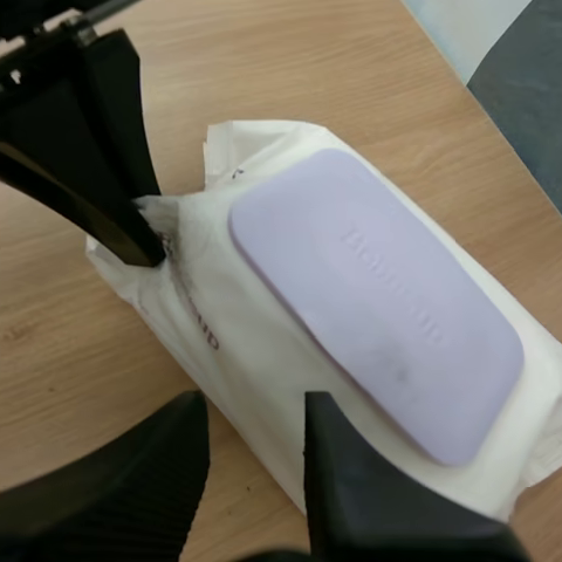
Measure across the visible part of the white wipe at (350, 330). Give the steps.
Real size: about 11.6 cm
Endpoints: (240, 432), (451, 238)
Size in pixels = sqrt((451 - 240)^2 + (432 - 238)^2) = 287 px
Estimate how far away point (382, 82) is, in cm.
31.8
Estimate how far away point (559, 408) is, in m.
0.171
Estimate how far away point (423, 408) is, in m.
0.148
